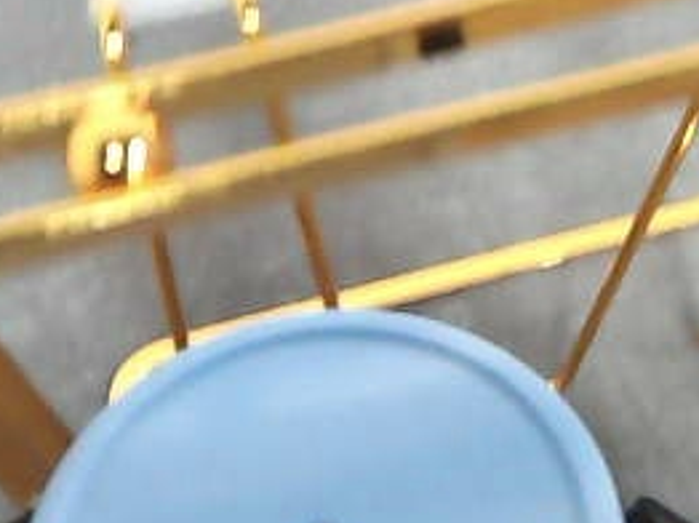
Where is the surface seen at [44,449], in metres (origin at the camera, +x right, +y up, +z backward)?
(-0.036, -0.022, -0.142)

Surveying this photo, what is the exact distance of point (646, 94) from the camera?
10.8 centimetres

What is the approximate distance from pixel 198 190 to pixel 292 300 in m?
0.193

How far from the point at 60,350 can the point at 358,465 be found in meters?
0.196

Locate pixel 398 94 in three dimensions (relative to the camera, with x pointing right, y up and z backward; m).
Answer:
(0.013, 0.044, -0.323)

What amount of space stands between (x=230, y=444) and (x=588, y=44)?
0.794ft

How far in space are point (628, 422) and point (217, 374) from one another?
17.7 centimetres

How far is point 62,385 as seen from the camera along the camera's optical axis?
287 mm

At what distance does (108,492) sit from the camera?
10.9cm

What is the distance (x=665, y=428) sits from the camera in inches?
10.78

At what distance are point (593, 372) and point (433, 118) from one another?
18.6 centimetres

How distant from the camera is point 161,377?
11.7 centimetres

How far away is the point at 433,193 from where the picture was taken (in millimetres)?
308

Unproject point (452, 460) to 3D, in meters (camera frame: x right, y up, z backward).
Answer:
(0.009, -0.018, -0.108)

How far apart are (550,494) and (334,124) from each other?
0.735 feet

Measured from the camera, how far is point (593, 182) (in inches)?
12.11

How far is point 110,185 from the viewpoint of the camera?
0.105m

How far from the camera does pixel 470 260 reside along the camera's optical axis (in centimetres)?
29.7
